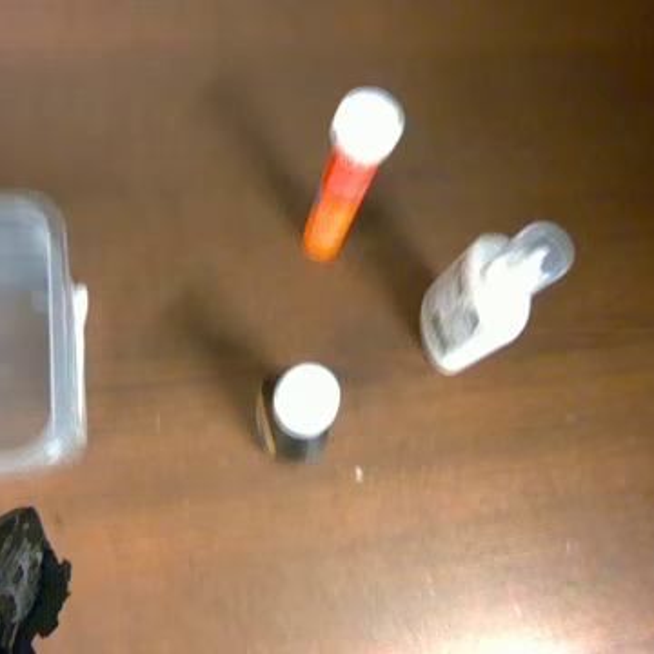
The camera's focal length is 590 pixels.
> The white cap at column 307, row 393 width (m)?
0.031 metres
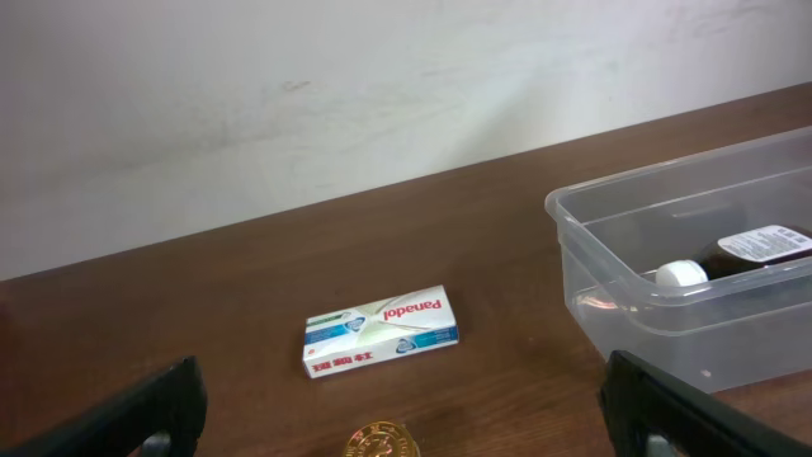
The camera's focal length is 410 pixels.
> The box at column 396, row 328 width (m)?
0.048 metres
